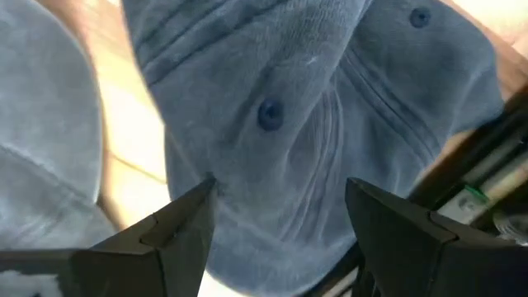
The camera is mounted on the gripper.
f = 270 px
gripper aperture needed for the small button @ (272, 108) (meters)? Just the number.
0.013

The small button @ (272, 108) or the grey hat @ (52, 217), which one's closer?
small button

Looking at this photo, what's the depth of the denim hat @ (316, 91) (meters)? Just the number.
0.134

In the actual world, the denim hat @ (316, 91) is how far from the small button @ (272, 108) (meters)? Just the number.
0.023

